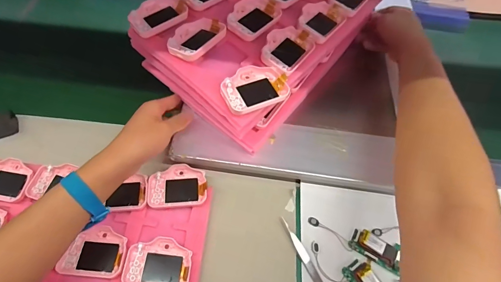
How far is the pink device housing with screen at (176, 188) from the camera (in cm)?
44.8
